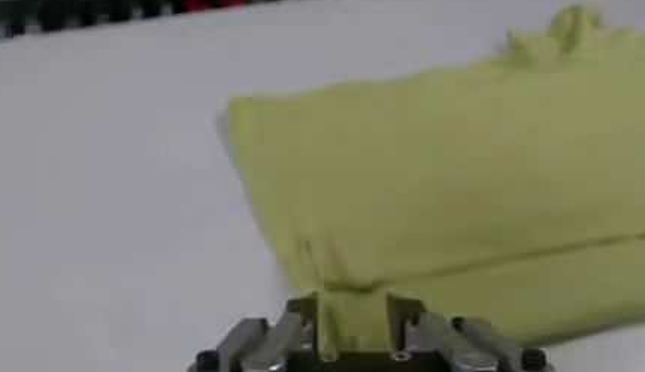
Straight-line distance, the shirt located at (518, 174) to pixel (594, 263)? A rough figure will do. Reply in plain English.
Close to 9 centimeters.
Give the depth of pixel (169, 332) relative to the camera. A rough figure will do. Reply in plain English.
Depth: 27 centimeters.
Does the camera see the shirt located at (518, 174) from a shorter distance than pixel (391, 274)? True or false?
False
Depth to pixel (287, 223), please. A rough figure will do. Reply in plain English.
I'd say 32 centimeters.
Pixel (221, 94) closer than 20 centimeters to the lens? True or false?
False
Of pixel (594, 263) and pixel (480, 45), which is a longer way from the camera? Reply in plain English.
Pixel (480, 45) is the more distant one.
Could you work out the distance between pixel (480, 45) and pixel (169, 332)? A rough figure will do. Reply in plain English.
Roughly 43 centimeters.
